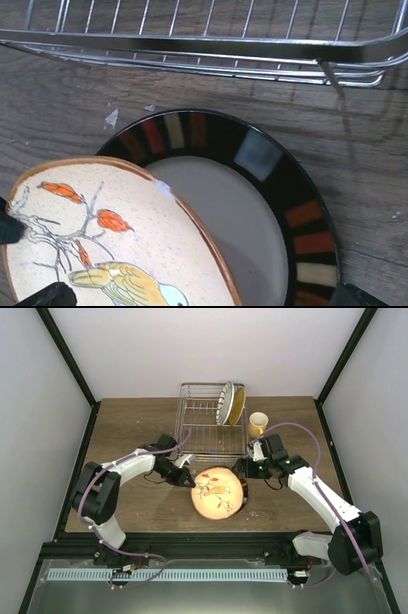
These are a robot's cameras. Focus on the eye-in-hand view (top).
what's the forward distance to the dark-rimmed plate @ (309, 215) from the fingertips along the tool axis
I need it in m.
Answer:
0.097 meters
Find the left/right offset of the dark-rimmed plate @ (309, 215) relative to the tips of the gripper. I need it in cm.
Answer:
Right: 6.5 centimeters
